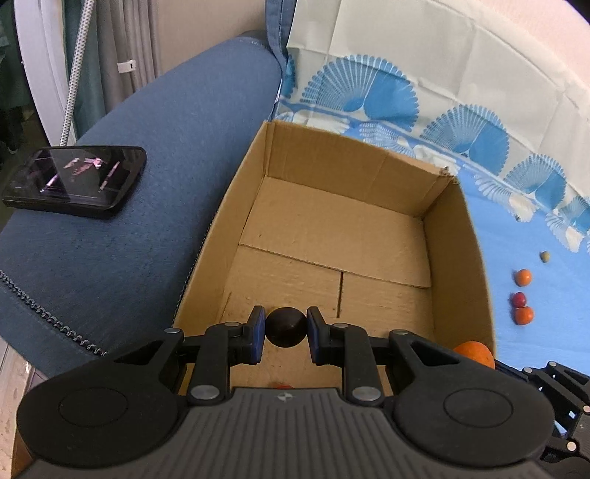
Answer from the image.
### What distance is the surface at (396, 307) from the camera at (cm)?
32.0 centimeters

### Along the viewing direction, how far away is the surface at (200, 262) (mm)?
205 millimeters

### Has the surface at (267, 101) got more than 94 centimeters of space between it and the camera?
no

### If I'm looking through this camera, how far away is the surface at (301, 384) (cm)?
25.5 centimeters

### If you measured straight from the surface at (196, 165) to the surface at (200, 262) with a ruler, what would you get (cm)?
11.9 centimeters

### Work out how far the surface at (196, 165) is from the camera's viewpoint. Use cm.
26.7 centimeters

